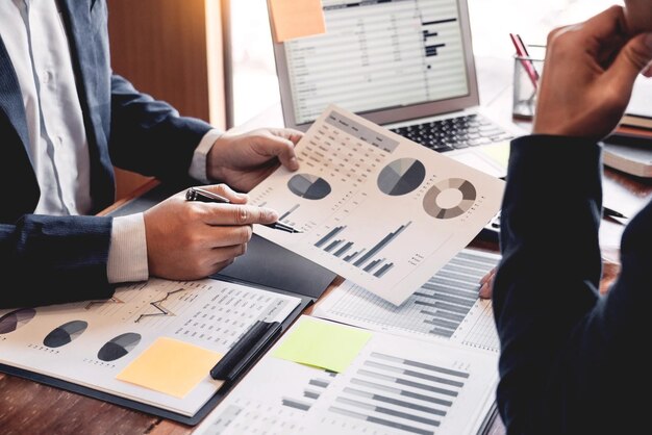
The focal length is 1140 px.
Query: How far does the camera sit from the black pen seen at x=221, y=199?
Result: Close to 114.6cm.
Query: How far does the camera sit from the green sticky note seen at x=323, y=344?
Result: Close to 101.6cm.
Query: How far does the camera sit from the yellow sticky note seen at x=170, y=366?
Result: Close to 98.7cm.
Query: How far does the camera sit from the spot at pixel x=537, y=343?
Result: Close to 83.6cm.
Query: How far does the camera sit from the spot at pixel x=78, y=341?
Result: Close to 101.9cm.
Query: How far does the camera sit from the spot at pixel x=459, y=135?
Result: Close to 143.1cm.
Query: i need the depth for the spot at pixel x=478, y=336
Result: 102.9cm or so.
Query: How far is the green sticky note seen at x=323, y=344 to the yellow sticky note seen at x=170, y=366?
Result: My estimate is 13.6cm.
